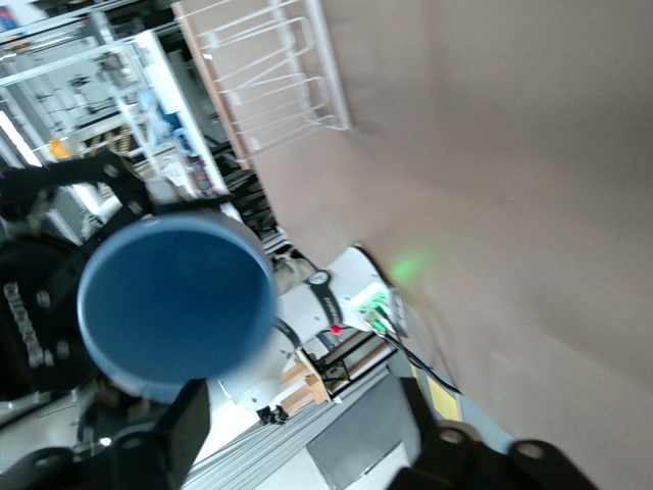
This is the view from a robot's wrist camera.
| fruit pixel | Not found |
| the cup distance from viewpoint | 209 millimeters |
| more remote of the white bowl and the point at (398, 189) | No white bowl visible |
